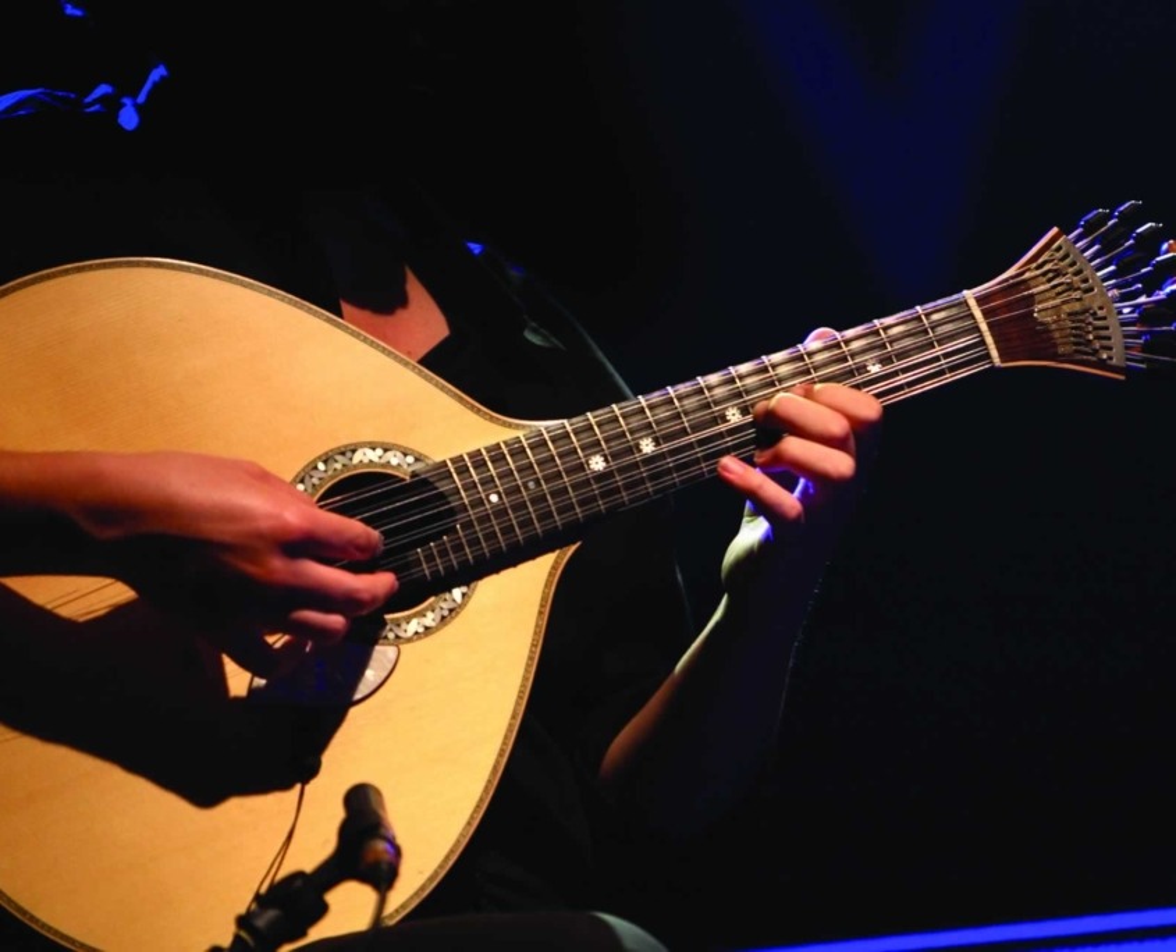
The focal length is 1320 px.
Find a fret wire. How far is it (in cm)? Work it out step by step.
Position in the image: (468, 511)
Edge pixels: (451, 459), (473, 560)
Apparent size = √((473 - 451)² + (560 - 459)²) = 103 px
True size ≈ 5.6 cm
Distance = focal length × true size / apparent size = 1320 × 5.6 / 103 = 71.8 cm
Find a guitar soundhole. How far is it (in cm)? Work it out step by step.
Position in the image: (373, 505)
Edge pixels: (350, 446), (439, 629)
Apparent size = √((439 - 350)² + (629 - 446)²) = 203 px
True size ≈ 11.1 cm
Distance = focal length × true size / apparent size = 1320 × 11.1 / 203 = 72.2 cm
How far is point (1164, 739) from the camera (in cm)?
104.4
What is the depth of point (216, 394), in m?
0.708
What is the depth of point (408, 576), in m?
0.710
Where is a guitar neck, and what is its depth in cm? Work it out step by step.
Position in the image: (718, 419)
Edge pixels: (390, 542), (1102, 286)
Apparent size = √((1102 - 390)² + (542 - 286)²) = 757 px
True size ≈ 42.0 cm
Distance = focal length × true size / apparent size = 1320 × 42.0 / 757 = 73.2 cm
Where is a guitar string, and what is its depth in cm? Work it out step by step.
Position in the image: (658, 469)
Edge pixels: (53, 608), (979, 351)
Apparent size = √((979 - 53)² + (608 - 351)²) = 961 px
True size ≈ 53.4 cm
Distance = focal length × true size / apparent size = 1320 × 53.4 / 961 = 73.3 cm
